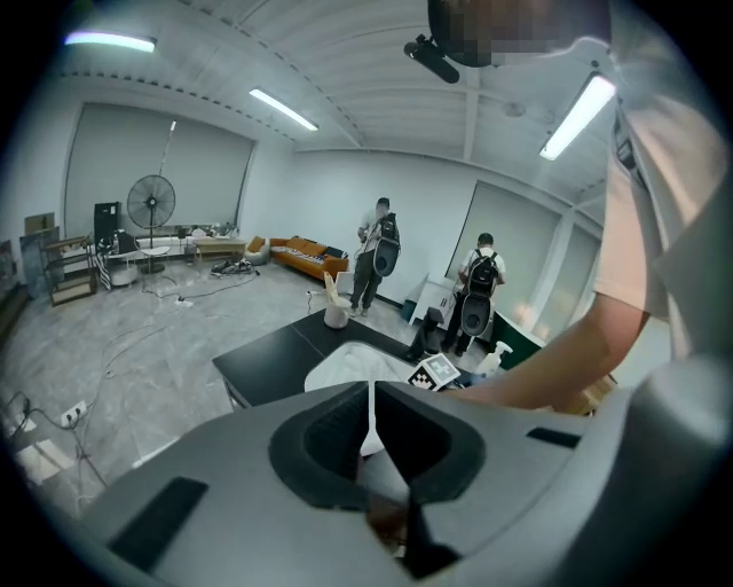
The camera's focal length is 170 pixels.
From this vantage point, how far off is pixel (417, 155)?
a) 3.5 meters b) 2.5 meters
b)
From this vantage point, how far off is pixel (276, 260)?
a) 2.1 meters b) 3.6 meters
b)
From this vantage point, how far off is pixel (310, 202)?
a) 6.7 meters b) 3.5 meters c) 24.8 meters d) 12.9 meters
b)
